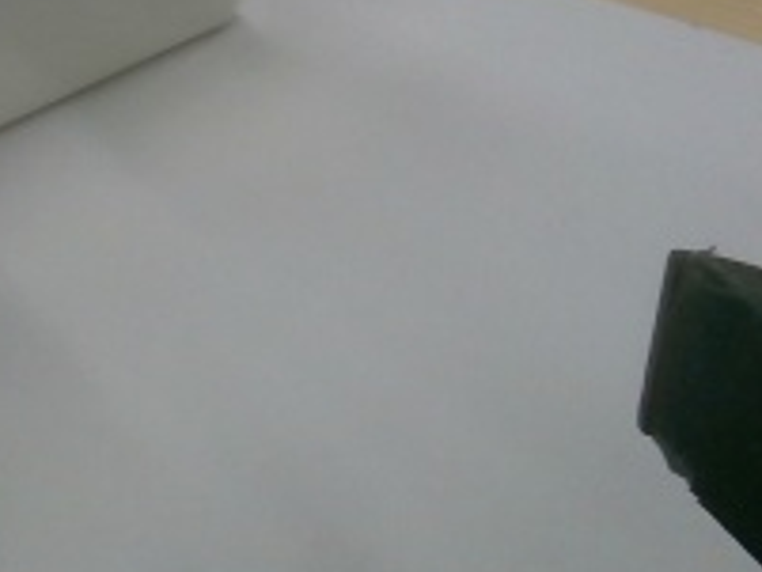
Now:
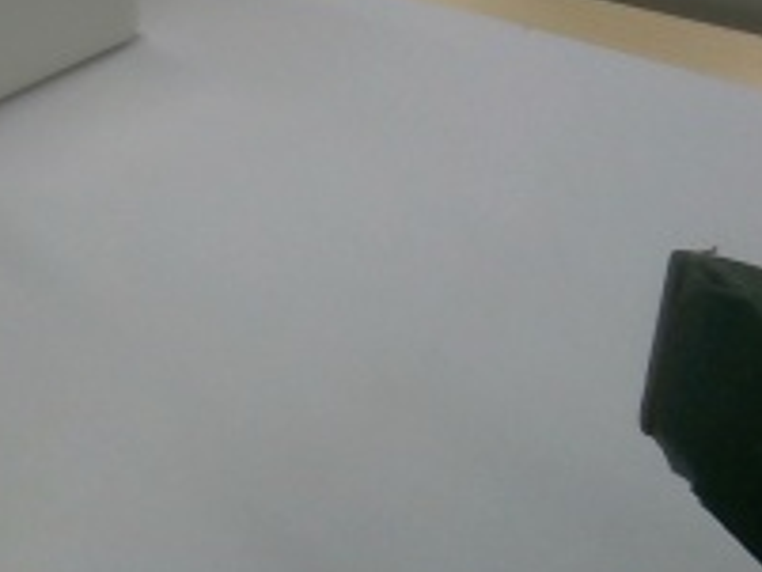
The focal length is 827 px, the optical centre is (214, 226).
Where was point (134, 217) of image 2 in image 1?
[242, 245]
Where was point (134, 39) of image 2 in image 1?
[231, 22]
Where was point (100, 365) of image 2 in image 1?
[209, 439]
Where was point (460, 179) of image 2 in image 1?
[632, 218]
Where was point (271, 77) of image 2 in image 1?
[393, 75]
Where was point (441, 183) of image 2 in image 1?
[609, 222]
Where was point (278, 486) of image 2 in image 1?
out of view
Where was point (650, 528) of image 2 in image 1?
out of view
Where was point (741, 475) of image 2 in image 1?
on the gripper
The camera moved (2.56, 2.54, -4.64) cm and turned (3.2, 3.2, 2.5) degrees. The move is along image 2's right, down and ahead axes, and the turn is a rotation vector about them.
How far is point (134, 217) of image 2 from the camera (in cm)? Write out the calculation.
Match in image 1: (242, 245)
Lens distortion: small
With the camera's turn undone = (242, 245) rotated by (-3.2, -3.2, -2.5) degrees = (198, 291)
Shift in y = 291 - 217 = 74 px
Pixels from centre = 291 - 226 = 65 px
Depth = (focal length × move down - pixels from centre × move ahead) / shift = (827 × 2.54 - 65 × (-4.64)) / 74 = (2100.58 - (-301.6)) / 74 = 2402.18 / 74 = 32.5 cm
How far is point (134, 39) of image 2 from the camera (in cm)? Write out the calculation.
Match in image 1: (231, 22)
Lens distortion: small
With the camera's turn undone = (231, 22) rotated by (-3.2, -3.2, -2.5) degrees = (177, 71)
Shift in x = 177 - 134 = 43 px
Pixels from centre = 177 - 214 = -37 px
Depth = (focal length × move right - pixels from centre × move ahead) / shift = (827 × 2.56 - (-37) × (-4.64)) / 43 = (2117.12 - 171.68) / 43 = 1945.44 / 43 = 45.2 cm
